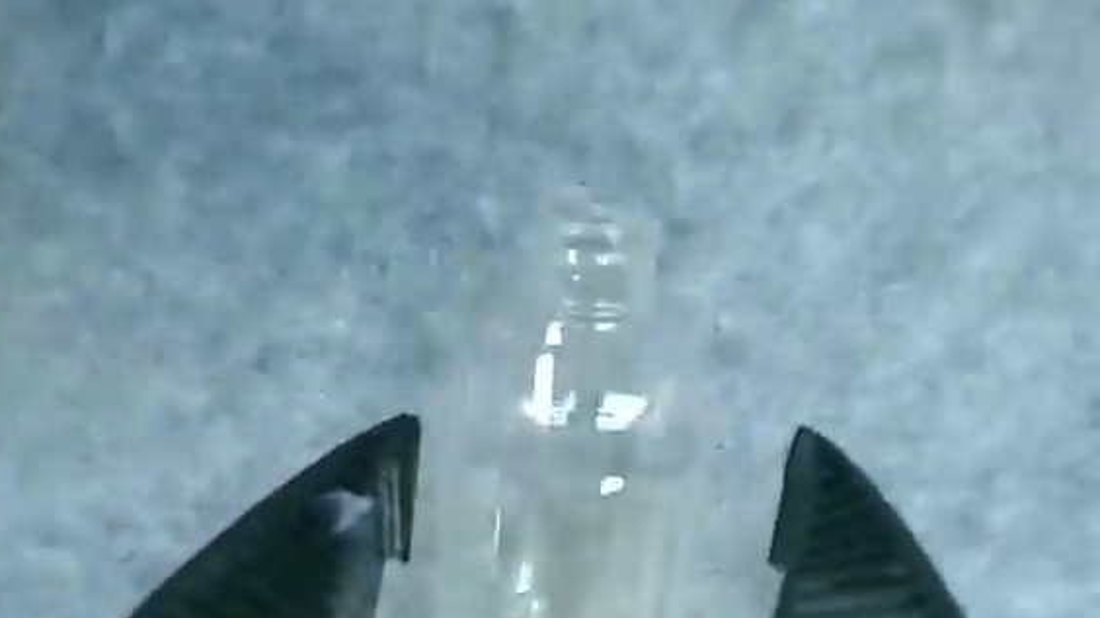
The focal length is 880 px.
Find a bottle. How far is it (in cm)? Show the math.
Position in the image: (564, 466)
Endpoints: (440, 466), (690, 470)
Size in pixels = sqrt((690 - 440)**2 + (470 - 466)**2) = 250 px
True size ~ 4.6 cm
Distance = focal length * true size / size in pixels = 880 * 4.6 / 250 = 16.2 cm
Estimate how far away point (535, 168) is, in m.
0.14
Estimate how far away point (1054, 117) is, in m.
0.14
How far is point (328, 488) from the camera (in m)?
0.11
